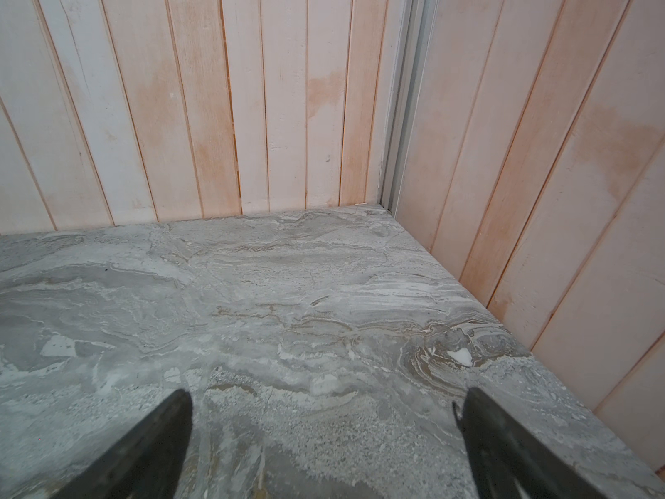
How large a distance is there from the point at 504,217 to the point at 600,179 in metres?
0.10

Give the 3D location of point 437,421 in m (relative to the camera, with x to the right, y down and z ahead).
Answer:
(0.079, 0.121, 0.215)

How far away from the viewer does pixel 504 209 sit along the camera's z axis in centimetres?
34.8

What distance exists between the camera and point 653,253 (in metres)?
0.23

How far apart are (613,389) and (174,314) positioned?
420 mm

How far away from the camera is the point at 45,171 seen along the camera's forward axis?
384mm

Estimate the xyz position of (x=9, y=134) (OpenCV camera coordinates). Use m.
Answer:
(-0.430, -0.144, 0.354)

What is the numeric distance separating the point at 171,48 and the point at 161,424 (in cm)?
45.4

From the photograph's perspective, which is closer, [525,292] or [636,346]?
[636,346]

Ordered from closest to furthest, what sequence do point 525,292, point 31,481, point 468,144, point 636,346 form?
point 31,481 < point 636,346 < point 525,292 < point 468,144

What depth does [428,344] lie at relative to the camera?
0.893 feet

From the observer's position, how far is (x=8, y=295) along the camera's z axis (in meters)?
0.28

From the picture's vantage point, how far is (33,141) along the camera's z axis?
365 mm

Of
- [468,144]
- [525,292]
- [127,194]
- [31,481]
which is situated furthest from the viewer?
[127,194]

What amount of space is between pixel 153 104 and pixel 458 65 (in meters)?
0.43

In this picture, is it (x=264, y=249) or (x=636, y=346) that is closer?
(x=636, y=346)

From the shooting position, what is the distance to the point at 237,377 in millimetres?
230

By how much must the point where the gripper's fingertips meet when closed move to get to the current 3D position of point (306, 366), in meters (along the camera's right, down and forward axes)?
(-0.020, 0.046, 0.148)

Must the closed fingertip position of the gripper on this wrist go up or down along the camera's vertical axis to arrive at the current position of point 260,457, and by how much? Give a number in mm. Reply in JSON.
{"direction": "down", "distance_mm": 81}

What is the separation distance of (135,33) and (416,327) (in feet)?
1.58

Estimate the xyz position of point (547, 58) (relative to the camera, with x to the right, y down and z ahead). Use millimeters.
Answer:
(216, -180, 284)

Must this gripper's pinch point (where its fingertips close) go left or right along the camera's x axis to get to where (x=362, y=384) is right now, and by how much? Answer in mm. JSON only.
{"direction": "right", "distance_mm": 28}

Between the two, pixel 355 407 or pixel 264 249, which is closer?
pixel 355 407

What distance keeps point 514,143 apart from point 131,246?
19.33 inches

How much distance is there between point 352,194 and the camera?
1.809ft

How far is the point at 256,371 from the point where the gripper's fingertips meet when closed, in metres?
0.16

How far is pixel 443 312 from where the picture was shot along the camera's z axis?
30.8cm
